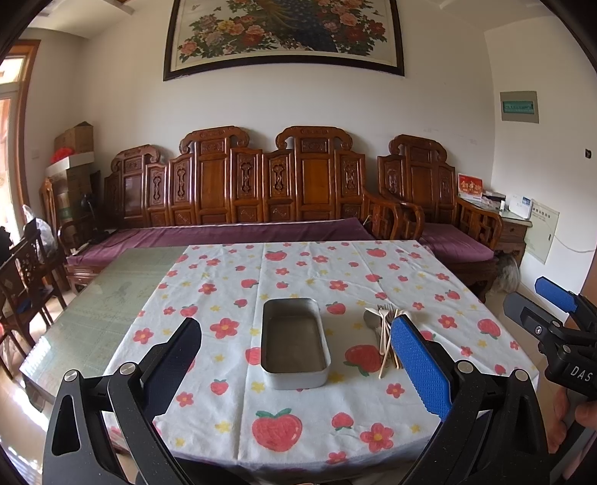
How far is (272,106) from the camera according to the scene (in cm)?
142.5

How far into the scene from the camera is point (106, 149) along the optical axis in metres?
1.402

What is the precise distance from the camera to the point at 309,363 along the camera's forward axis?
0.417m

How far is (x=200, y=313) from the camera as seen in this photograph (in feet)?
1.803

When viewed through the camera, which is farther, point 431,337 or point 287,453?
point 431,337

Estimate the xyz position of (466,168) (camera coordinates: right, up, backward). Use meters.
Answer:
(1.453, 0.654, -1.579)

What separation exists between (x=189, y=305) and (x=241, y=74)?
5.107 feet

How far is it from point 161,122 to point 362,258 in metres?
1.703

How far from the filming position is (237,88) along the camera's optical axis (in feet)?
4.450

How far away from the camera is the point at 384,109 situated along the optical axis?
4.729ft

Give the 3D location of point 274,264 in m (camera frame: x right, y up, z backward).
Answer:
(-0.082, -0.075, -0.789)

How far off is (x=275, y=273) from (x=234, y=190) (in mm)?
979

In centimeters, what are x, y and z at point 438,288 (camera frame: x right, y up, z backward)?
(44.5, -14.1, -64.1)

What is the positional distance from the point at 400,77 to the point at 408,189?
0.898 m

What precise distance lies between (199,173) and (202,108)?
19.44 inches

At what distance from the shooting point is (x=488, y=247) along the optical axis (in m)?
1.182

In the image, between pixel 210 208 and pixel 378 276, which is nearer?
pixel 378 276

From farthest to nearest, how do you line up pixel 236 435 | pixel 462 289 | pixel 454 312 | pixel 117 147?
pixel 117 147 > pixel 462 289 > pixel 454 312 > pixel 236 435

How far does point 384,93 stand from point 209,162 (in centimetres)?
136.8

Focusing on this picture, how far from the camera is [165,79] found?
1248 mm

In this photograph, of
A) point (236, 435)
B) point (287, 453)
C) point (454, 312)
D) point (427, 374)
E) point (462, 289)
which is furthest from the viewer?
point (462, 289)

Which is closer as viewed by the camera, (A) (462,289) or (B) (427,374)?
(B) (427,374)

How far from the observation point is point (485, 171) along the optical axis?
1.582 metres
